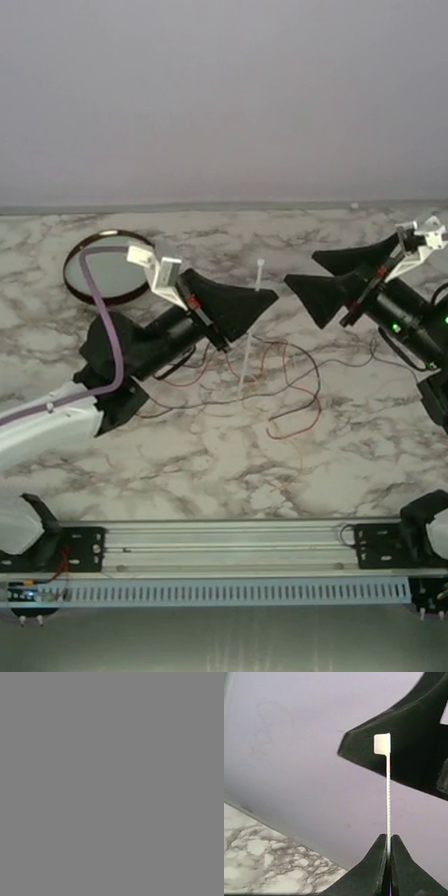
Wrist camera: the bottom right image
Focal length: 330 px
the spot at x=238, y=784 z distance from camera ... 88.1cm
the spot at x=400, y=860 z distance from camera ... 10.6cm
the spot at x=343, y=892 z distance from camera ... 8.1cm
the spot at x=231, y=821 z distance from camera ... 74.7cm
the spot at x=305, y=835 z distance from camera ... 84.2cm
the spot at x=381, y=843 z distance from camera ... 13.0cm
